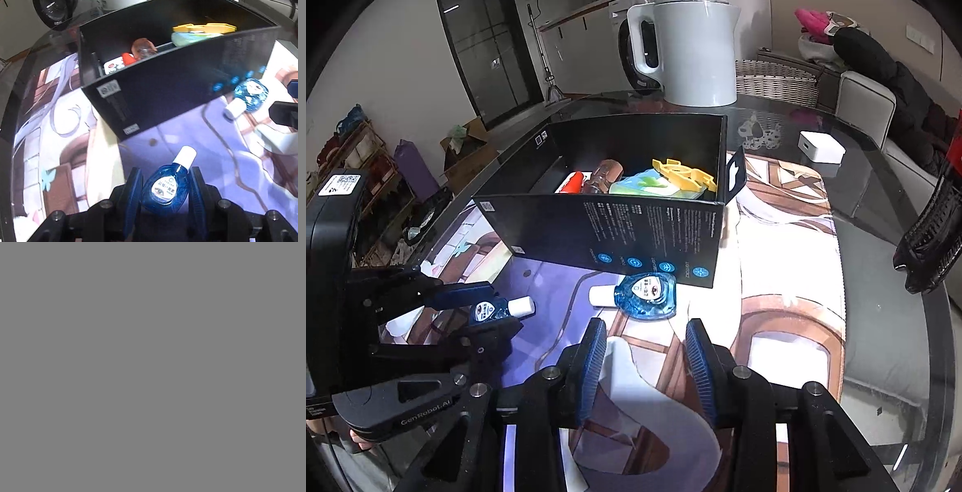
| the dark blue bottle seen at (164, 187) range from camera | 10.6 cm. |
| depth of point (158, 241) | 10.3 cm. |
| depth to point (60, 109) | 19.7 cm. |
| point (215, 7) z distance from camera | 17.3 cm. |
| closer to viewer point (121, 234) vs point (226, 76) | Point (121, 234). |
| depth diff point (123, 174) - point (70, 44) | -17.3 cm. |
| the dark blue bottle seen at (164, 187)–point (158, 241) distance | 4.6 cm. |
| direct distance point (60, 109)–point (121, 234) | 18.1 cm. |
